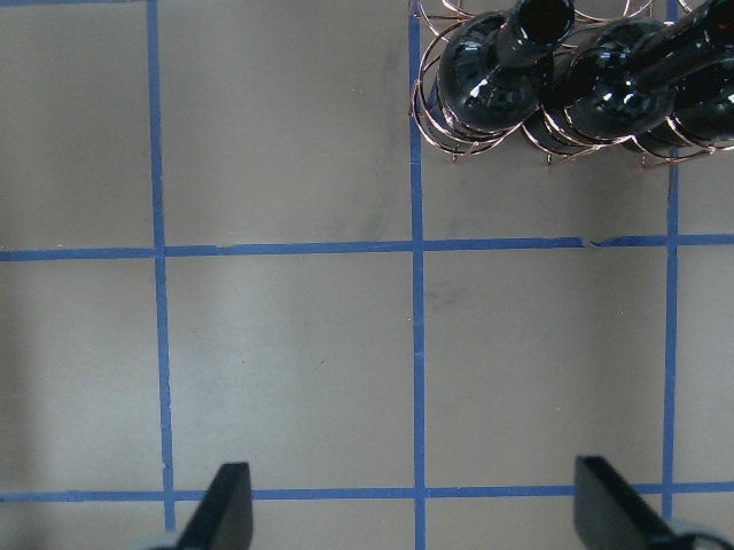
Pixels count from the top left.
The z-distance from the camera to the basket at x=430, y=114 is 410 millimeters.
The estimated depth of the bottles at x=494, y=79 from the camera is 308 millimeters.
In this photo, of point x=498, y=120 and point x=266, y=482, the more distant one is point x=266, y=482.
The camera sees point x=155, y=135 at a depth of 496 millimeters.
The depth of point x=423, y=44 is 486 millimeters.
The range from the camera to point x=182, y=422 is 514 millimeters.
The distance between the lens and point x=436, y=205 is 496 millimeters.
